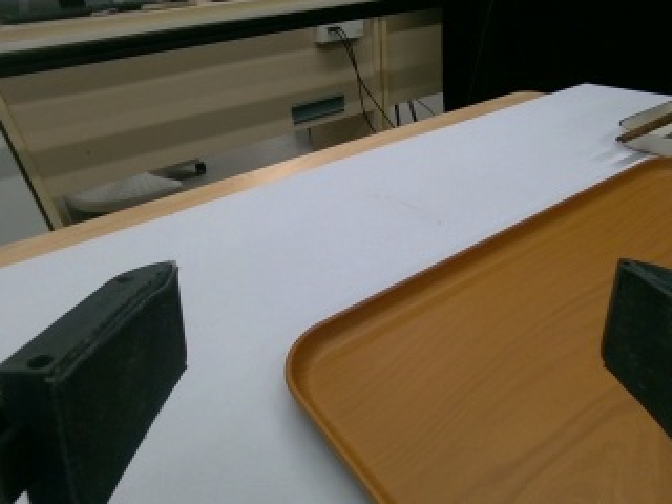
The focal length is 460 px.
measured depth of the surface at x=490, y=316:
242 millimeters
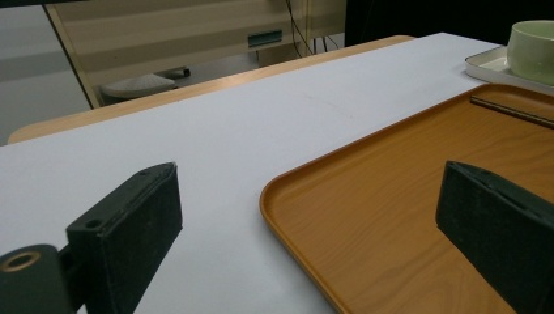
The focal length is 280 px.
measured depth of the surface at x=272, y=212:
215 millimeters
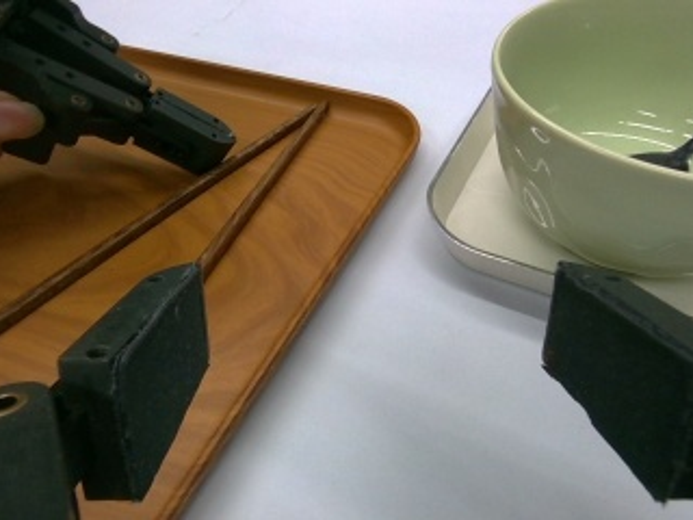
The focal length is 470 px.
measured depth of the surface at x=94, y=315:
177 millimeters
